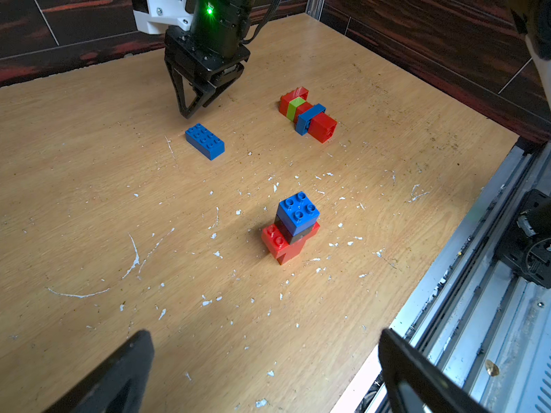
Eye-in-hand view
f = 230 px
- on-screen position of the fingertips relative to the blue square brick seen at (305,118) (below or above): below
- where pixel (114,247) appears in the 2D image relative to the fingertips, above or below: above
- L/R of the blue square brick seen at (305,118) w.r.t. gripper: right
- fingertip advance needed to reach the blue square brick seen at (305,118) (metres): 0.390
